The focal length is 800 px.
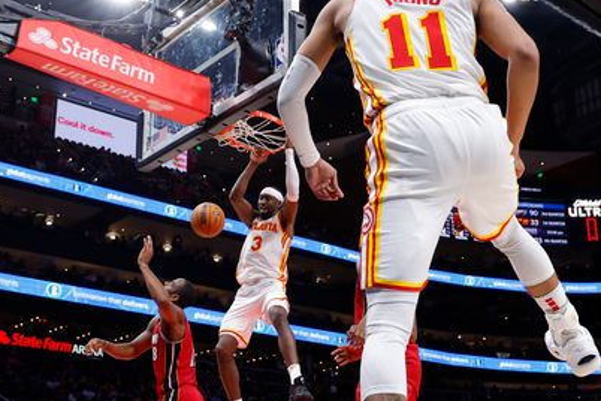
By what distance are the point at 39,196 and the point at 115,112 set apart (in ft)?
13.6

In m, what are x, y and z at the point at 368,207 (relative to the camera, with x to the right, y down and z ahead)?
(0.19, 0.02, 2.24)

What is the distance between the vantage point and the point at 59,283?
69.4 feet

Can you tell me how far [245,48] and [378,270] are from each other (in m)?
6.77

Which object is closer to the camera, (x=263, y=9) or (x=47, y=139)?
(x=263, y=9)

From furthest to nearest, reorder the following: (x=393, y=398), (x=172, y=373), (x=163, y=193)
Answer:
(x=163, y=193), (x=172, y=373), (x=393, y=398)

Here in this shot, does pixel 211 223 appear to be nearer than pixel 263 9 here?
Yes

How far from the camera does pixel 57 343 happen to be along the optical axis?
895 inches

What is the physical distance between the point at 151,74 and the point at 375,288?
732 centimetres

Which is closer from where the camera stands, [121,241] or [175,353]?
[175,353]

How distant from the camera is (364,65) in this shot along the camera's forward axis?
2403mm

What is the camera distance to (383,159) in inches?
87.9

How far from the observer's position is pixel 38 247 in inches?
853

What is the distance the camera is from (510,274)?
30.9m

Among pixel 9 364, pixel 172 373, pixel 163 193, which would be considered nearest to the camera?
pixel 172 373

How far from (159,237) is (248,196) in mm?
4847

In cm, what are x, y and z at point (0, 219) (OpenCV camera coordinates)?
(-793, 52, 2152)

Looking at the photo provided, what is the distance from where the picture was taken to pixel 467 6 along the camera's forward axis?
2503 millimetres

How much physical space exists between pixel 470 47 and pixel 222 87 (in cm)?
660

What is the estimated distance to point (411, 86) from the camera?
2.34m

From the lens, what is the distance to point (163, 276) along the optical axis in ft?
75.3

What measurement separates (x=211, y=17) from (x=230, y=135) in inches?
54.0

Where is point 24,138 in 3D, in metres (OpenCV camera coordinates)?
(-7.93, -1.75, 23.55)
